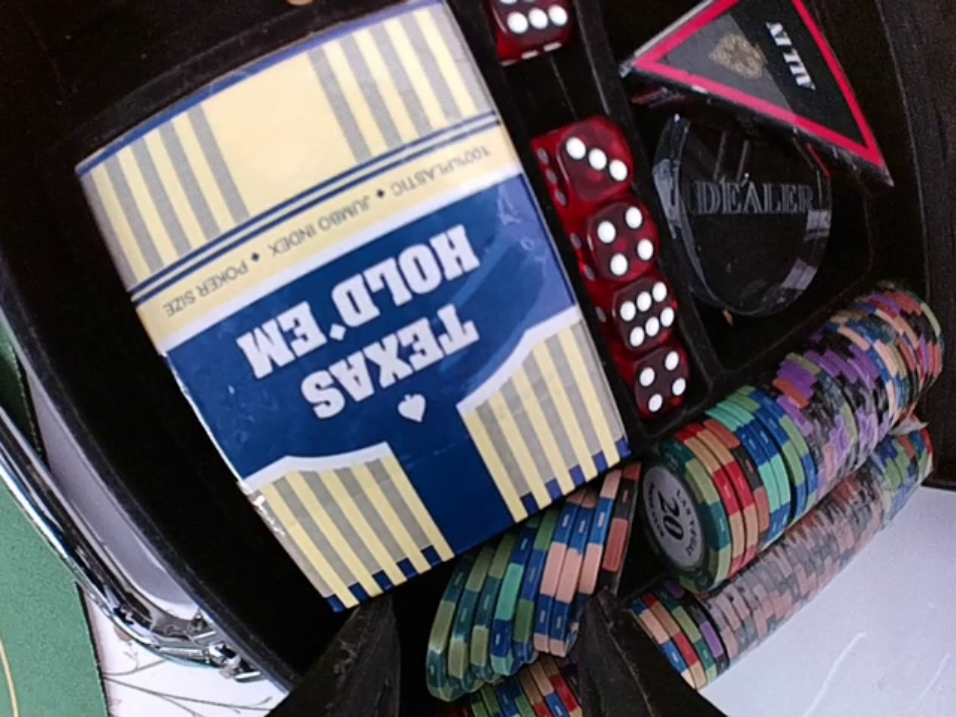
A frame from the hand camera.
> Would you say the black dealer disc is left or right of the gripper?
right
> Vertical misalignment, gripper frame, to the black dealer disc: how much and which way?
Around 7.5 centimetres up, I think.
> remaining end effector advance to the black dealer disc?
5.1 centimetres or so.
